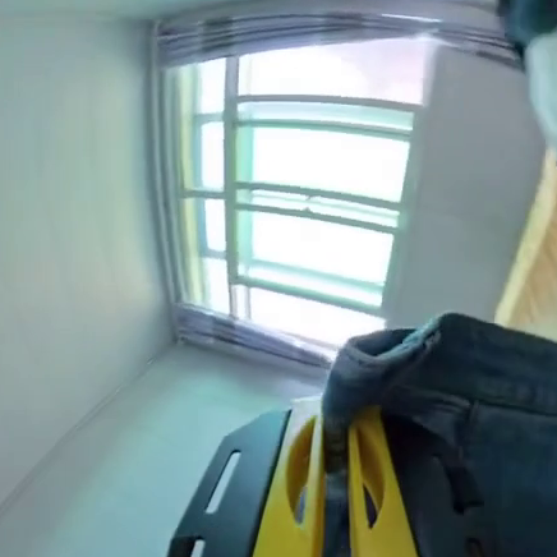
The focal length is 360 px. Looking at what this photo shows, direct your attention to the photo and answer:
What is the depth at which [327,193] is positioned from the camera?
3.004m

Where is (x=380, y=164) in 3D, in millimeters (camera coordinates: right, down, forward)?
(720, -900, 2705)

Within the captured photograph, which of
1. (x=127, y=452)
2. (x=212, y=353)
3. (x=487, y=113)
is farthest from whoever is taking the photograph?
(x=212, y=353)

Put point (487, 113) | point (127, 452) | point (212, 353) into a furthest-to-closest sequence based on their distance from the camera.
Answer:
1. point (212, 353)
2. point (127, 452)
3. point (487, 113)

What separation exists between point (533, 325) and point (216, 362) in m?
3.378

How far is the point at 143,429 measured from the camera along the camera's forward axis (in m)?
3.123

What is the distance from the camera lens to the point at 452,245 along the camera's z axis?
2424mm

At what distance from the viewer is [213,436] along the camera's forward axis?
2.912 m

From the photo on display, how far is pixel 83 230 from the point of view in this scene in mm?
2891

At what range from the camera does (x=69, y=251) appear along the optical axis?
9.187 ft

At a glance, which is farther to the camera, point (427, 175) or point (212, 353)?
point (212, 353)

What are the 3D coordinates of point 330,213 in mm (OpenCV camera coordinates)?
(412, -548, 3066)

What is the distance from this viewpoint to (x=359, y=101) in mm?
2575

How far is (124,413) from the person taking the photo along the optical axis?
131.27 inches

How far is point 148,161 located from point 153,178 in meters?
0.169

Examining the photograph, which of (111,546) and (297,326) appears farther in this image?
(297,326)

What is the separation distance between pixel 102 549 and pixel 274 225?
10.124 ft

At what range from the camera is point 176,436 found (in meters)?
3.025

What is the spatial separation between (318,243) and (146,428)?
2331 mm

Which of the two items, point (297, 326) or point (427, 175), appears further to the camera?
point (297, 326)

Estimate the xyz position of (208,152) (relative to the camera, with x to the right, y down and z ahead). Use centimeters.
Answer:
(-64.7, -117.7, 336.7)

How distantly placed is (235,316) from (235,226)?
959mm

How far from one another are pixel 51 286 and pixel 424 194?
286.9 cm
